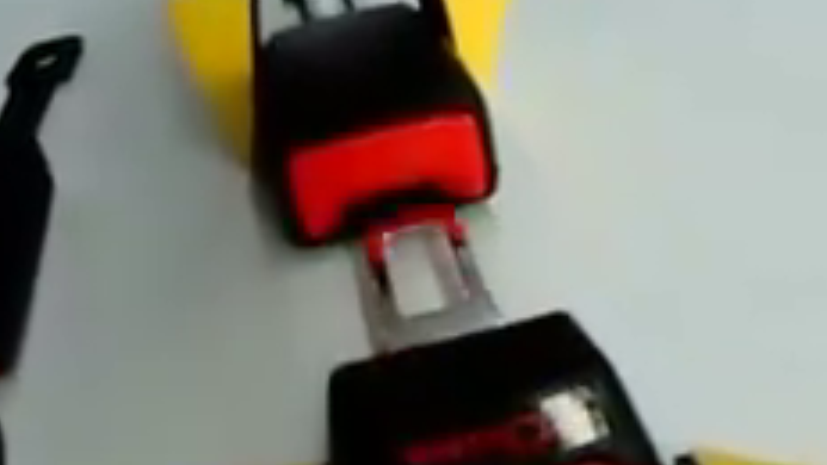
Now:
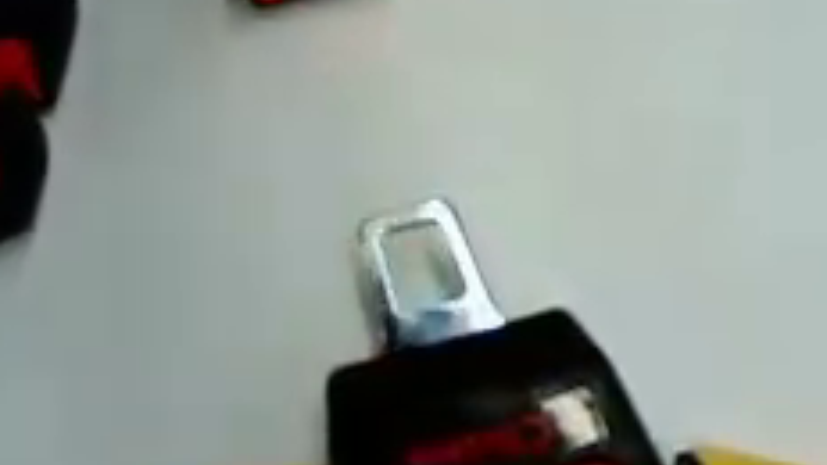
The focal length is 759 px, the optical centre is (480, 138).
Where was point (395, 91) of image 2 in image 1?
hidden
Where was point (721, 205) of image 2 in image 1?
out of view
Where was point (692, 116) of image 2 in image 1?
out of view
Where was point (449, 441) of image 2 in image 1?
on the gripper
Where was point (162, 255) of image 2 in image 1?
out of view
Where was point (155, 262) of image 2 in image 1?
out of view
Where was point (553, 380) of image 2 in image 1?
on the gripper
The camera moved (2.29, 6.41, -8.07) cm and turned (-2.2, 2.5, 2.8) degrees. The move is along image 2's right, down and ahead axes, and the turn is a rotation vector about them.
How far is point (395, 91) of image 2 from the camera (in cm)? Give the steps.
Match in image 1: hidden, so can't triangulate
Estimated depth ≈ 22.1 cm
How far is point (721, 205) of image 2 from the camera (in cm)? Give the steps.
Match in image 1: out of view, so can't triangulate
Estimated depth ≈ 18.0 cm
